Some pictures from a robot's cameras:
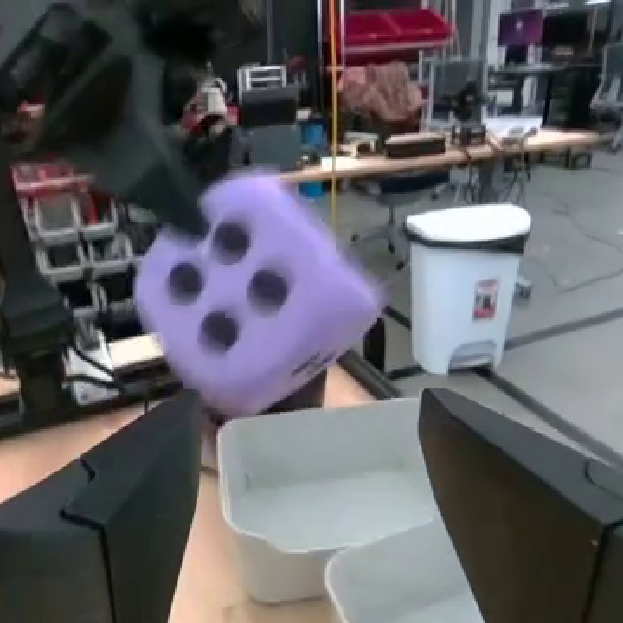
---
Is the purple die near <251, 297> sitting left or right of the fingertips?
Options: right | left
left
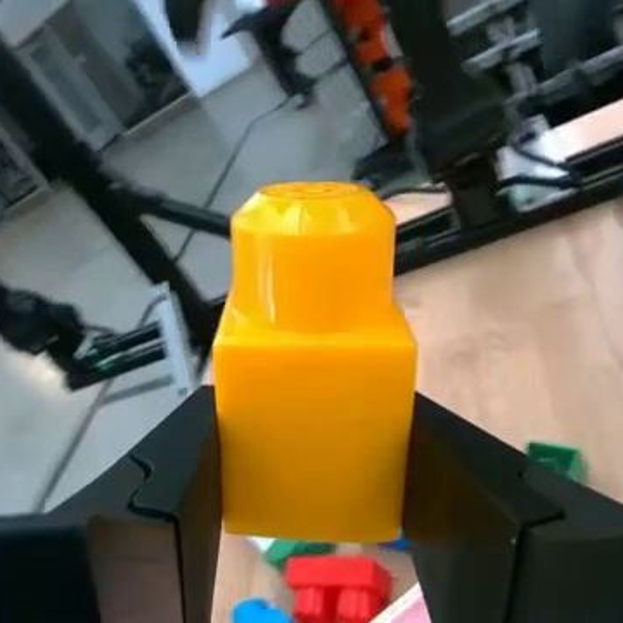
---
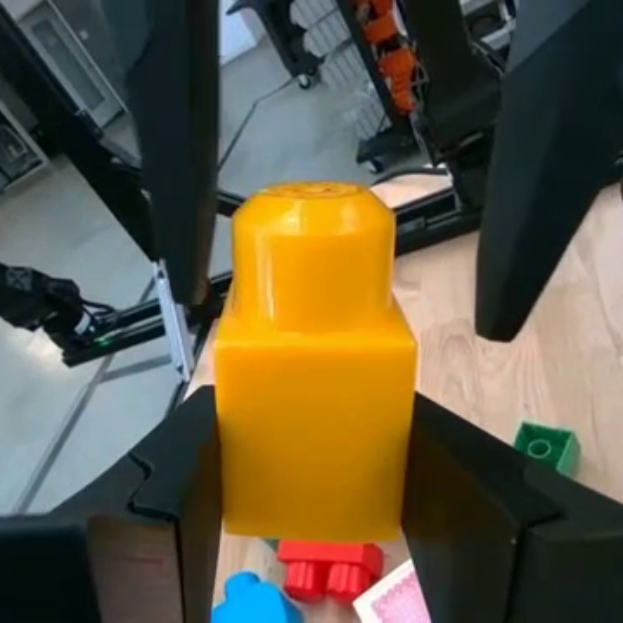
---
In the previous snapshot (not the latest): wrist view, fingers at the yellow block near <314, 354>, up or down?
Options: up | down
up
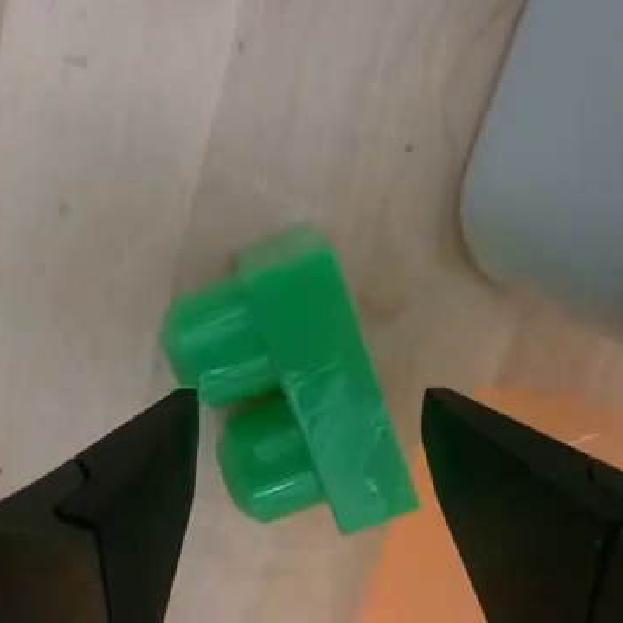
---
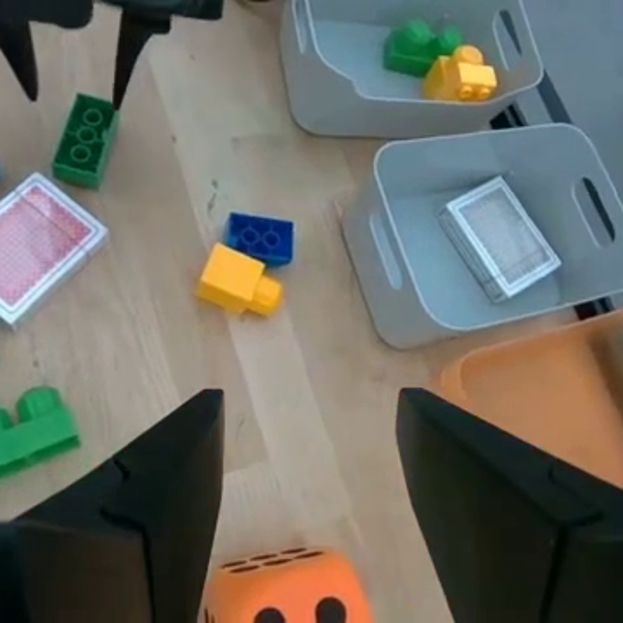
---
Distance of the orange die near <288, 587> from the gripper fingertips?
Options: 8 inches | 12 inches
8 inches
